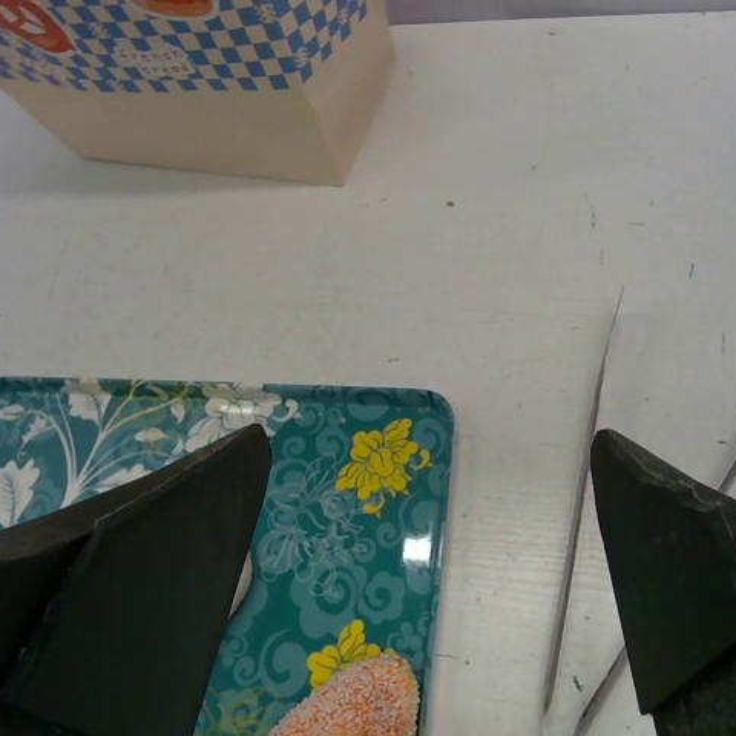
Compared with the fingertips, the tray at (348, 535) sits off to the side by 6.0 cm to the left.
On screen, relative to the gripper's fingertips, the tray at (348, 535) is lower.
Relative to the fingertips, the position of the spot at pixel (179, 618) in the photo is lower.
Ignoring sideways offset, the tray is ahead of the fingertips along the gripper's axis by 7.9 cm.
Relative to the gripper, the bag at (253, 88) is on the left.
